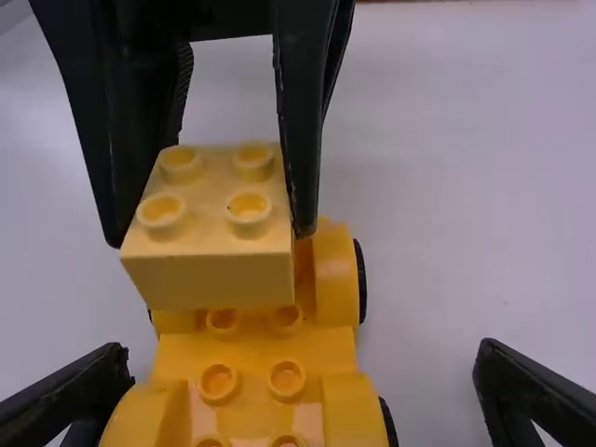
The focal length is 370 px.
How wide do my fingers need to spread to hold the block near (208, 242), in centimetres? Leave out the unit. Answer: 3.2
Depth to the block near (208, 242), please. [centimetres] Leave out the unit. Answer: 6.9
